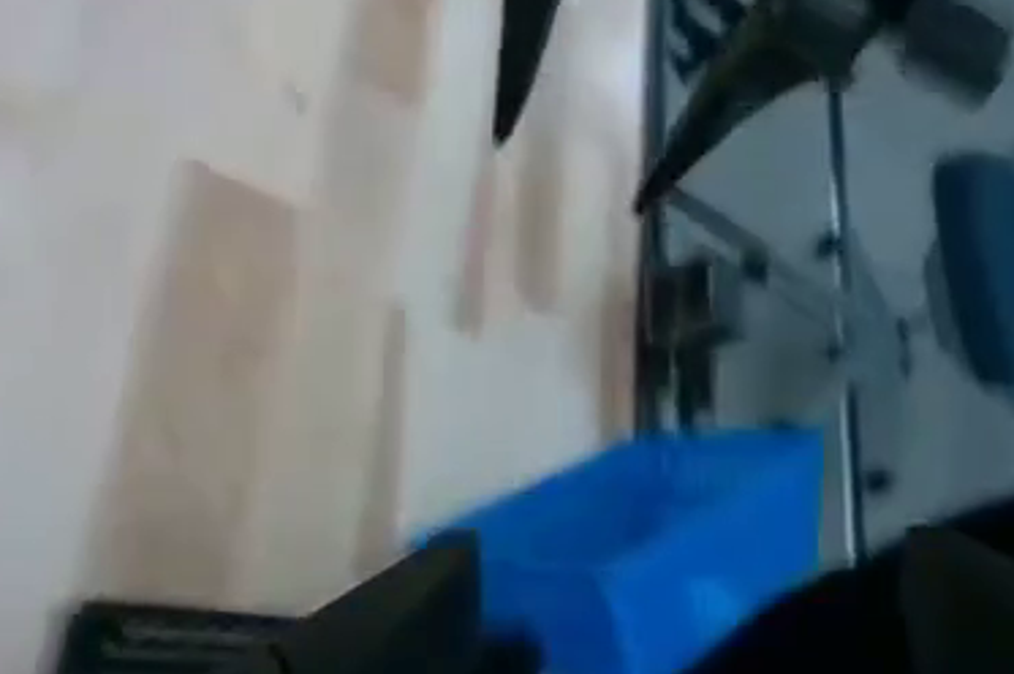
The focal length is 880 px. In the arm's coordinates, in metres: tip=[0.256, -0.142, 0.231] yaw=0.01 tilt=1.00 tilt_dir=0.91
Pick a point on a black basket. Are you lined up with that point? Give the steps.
Black basket: pixel (140, 648)
Spot straight below the gripper: (149, 672)
Offset right in the picture ≈ -0.004 m
Offset up in the picture ≈ 0.006 m
Picture right, in the arm's axes = (cos(yaw), sin(yaw)) = (cos(0.01), sin(0.01)) = (1.000, 0.010)
Picture up, in the arm's axes = (-sin(yaw), cos(yaw)) = (-0.010, 1.000)
Move = offset right × picture right + offset up × picture up = -0.004 × (1.000, 0.010) + 0.006 × (-0.010, 1.000) = (-0.004, 0.006) m
Goal = tip + move = (0.256, -0.142) + (-0.004, 0.006) = (0.252, -0.136) m
Length of the move = √((-0.004)² + 0.006²) = 0.007 m
Lined up (within 0.02 m)? 0.007 < 0.02, so yes
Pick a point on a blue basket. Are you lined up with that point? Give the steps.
Blue basket: pixel (640, 553)
Spot straight below the gripper: (149, 672)
Offset right in the picture ≈ 0.126 m
Offset up in the picture ≈ 0.042 m
Picture right, in the arm's axes = (cos(yaw), sin(yaw)) = (cos(0.01), sin(0.01)) = (1.000, 0.010)
Picture up, in the arm's axes = (-sin(yaw), cos(yaw)) = (-0.010, 1.000)
Move = offset right × picture right + offset up × picture up = 0.126 × (1.000, 0.010) + 0.042 × (-0.010, 1.000) = (0.126, 0.043) m
Goal = tip + move = (0.256, -0.142) + (0.126, 0.043) = (0.382, -0.099) m
Length of the move = √(0.126² + 0.043²) = 0.133 m
Lined up (within 0.02 m)? 0.133 ≥ 0.02, so no
